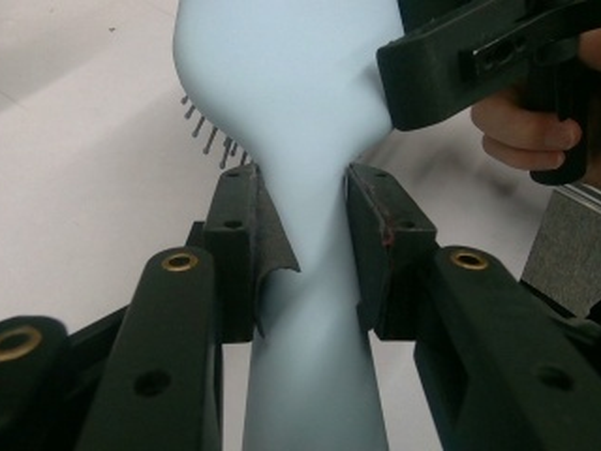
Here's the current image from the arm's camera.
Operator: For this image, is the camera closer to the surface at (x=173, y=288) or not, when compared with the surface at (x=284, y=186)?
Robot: yes
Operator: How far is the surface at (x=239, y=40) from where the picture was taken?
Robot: 4.1 in
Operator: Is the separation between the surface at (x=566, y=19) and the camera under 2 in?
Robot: no
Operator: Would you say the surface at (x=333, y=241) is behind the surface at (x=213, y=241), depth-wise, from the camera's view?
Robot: yes
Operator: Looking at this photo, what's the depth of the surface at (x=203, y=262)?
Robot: 2.8 in
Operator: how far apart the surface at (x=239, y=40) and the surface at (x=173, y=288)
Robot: 2.7 in
